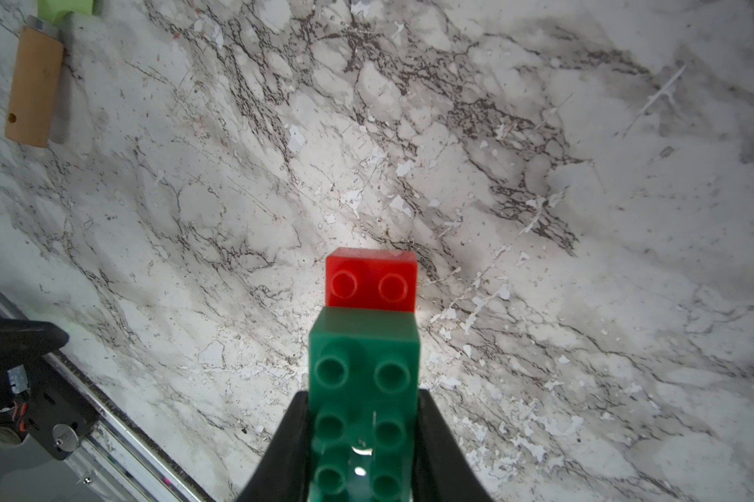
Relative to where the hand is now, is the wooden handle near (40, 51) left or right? left
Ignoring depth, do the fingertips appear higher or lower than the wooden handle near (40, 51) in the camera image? lower
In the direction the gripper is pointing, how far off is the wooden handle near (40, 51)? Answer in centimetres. 18.8 centimetres
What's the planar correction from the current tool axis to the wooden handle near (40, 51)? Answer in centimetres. 23.9 centimetres left, 11.8 centimetres up
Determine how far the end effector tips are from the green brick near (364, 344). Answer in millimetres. 33 millimetres
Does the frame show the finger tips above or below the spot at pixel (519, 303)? below
